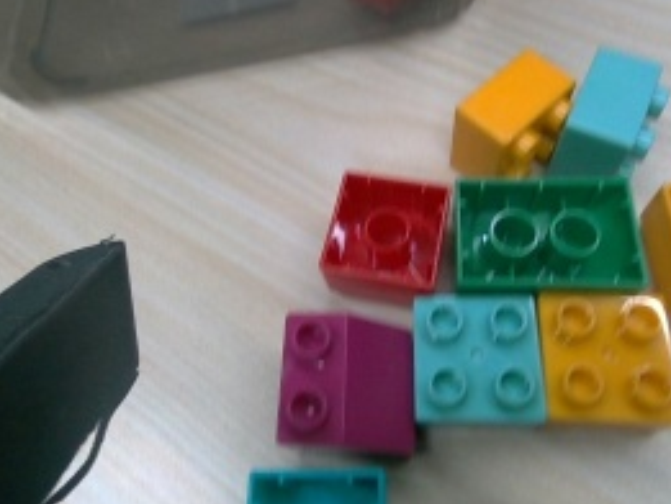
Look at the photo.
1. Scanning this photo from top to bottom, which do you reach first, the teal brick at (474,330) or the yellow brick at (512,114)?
the yellow brick
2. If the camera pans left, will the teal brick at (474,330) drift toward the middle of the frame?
no
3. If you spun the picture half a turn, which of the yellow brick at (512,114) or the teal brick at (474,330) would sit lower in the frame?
the yellow brick
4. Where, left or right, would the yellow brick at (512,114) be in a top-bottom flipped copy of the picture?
right
